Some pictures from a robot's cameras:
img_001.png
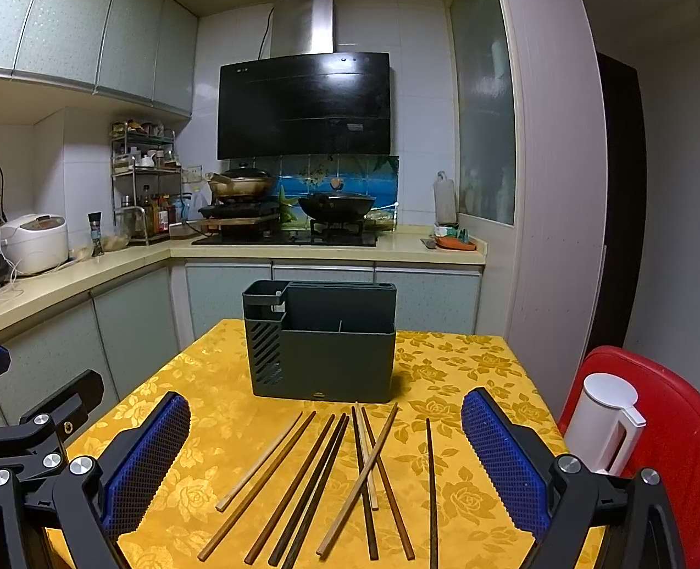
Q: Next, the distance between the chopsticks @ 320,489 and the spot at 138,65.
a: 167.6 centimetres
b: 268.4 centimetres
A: a
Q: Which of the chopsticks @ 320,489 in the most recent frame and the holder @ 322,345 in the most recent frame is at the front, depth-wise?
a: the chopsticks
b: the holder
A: a
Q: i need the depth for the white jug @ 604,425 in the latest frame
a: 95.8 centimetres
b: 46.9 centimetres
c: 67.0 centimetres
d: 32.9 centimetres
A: b
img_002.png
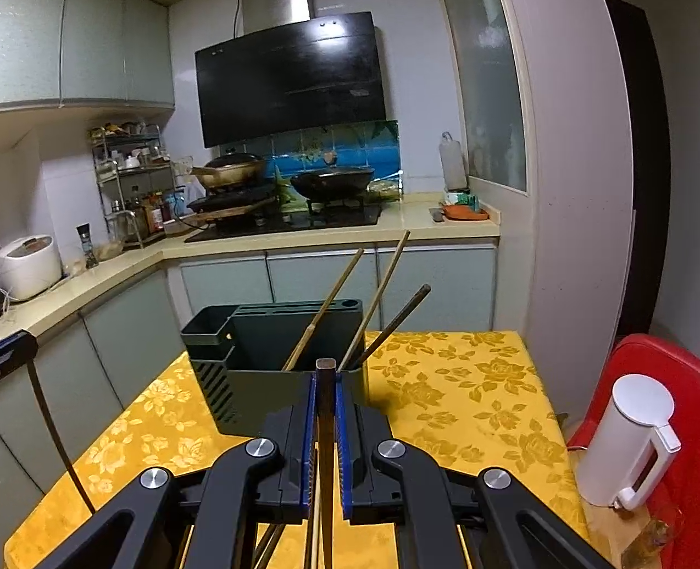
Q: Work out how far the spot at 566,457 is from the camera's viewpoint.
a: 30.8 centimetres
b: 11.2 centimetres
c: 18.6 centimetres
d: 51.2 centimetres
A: a
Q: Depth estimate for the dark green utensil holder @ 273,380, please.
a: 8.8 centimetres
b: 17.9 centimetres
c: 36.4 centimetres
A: c
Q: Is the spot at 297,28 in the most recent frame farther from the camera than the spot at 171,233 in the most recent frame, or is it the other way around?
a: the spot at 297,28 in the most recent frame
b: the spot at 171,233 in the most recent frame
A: b
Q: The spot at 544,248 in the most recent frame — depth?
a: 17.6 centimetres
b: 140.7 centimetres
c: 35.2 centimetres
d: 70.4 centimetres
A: d
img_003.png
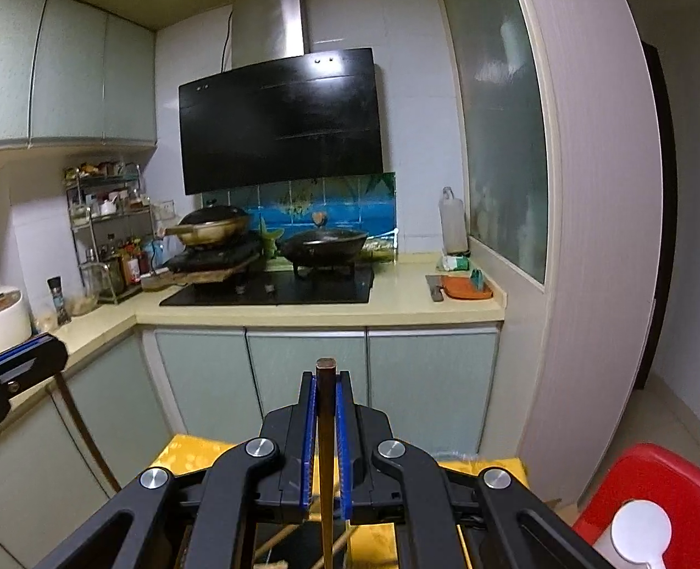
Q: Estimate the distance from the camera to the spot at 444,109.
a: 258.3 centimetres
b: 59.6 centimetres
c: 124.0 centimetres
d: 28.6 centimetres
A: c
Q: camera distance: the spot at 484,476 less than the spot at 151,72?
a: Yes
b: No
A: a
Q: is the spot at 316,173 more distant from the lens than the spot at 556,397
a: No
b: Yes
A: b
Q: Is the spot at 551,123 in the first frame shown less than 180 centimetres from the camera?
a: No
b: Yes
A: b
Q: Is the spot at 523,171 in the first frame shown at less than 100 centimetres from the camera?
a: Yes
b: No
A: a
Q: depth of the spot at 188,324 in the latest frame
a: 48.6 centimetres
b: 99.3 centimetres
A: b
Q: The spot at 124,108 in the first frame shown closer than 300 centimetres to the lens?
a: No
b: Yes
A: b
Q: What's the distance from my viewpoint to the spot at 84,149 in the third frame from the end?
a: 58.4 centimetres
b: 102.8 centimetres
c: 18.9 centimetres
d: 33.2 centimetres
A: b
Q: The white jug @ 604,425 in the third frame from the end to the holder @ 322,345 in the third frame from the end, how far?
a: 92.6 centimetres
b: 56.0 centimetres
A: b
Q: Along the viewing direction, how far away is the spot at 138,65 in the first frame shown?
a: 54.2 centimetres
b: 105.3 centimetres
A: b
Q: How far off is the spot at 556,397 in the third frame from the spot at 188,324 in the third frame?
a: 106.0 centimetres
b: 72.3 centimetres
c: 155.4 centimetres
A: a
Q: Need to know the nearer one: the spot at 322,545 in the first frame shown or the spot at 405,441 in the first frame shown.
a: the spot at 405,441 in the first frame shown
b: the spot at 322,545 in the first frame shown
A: b
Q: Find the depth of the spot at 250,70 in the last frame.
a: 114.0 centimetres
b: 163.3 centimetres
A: a
